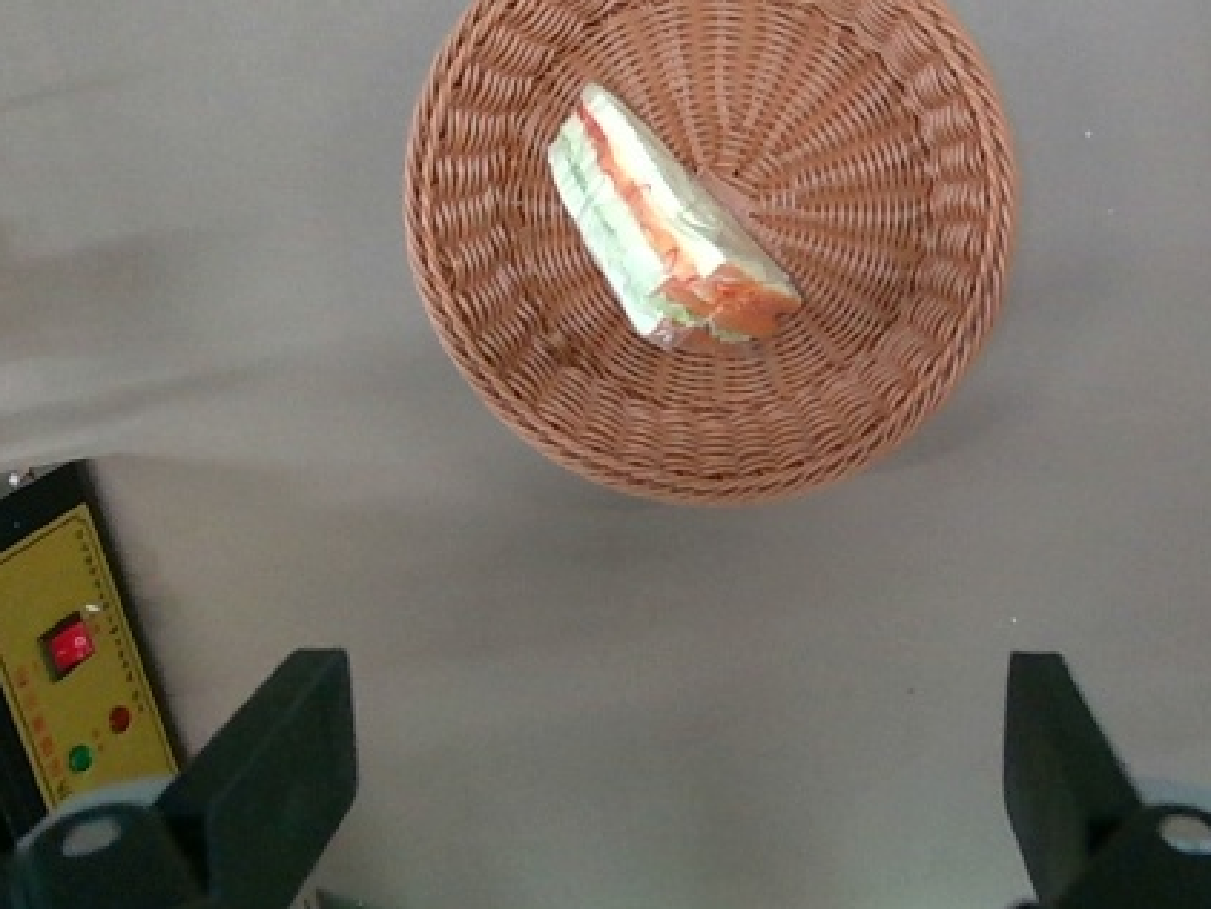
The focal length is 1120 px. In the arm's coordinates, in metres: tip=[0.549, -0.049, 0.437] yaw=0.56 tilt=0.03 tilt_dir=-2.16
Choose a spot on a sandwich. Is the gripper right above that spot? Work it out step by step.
Sandwich: pixel (667, 219)
Going straight down, the gripper lands at: (758, 293)
Offset right in the image ≈ -0.038 m
Offset up in the image ≈ 0.036 m
Image right, in the arm's axes = (cos(yaw), sin(yaw)) = (cos(0.56), sin(0.56)) = (0.847, 0.531)
Image up, in the arm's axes = (-sin(yaw), cos(yaw)) = (-0.531, 0.847)
Move = offset right * image right + offset up * image up = -0.038 * (0.847, 0.531) + 0.036 * (-0.531, 0.847) = (-0.051, 0.010) m
Goal = tip + move = (0.549, -0.049) + (-0.051, 0.010) = (0.498, -0.039) m
Length of the move = sqrt((-0.051)^2 + 0.010^2) = 0.052 m
Lined up (within 0.02 m)? 0.052 >= 0.02, so no
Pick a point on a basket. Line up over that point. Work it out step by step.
Basket: pixel (492, 184)
Going straight down, the gripper lands at: (758, 293)
Offset right in the image ≈ -0.135 m
Offset up in the image ≈ 0.046 m
Image right, in the arm's axes = (cos(yaw), sin(yaw)) = (cos(0.56), sin(0.56)) = (0.847, 0.531)
Image up, in the arm's axes = (-sin(yaw), cos(yaw)) = (-0.531, 0.847)
Move = offset right * image right + offset up * image up = -0.135 * (0.847, 0.531) + 0.046 * (-0.531, 0.847) = (-0.139, -0.033) m
Goal = tip + move = (0.549, -0.049) + (-0.139, -0.033) = (0.410, -0.082) m
Length of the move = sqrt((-0.139)^2 + (-0.033)^2) = 0.143 m
Lined up to begin with (within 0.02 m)? 0.143 >= 0.02, so no
